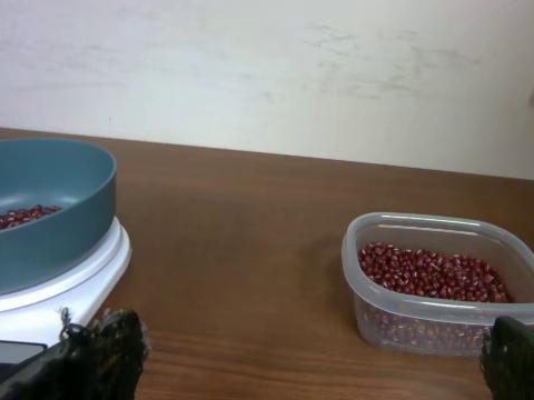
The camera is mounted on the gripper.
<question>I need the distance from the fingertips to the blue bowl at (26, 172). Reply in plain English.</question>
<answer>That's about 37.4 cm.</answer>
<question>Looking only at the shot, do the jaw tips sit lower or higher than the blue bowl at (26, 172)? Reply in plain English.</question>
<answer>In the shot, the jaw tips appear lower than the blue bowl at (26, 172).</answer>
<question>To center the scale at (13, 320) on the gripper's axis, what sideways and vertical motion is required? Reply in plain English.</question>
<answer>You'd move 21.9 cm to the left and 11.5 cm down.</answer>
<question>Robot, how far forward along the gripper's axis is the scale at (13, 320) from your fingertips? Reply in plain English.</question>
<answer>Roughly 12.4 cm.</answer>
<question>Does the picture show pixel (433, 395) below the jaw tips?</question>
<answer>Yes.</answer>
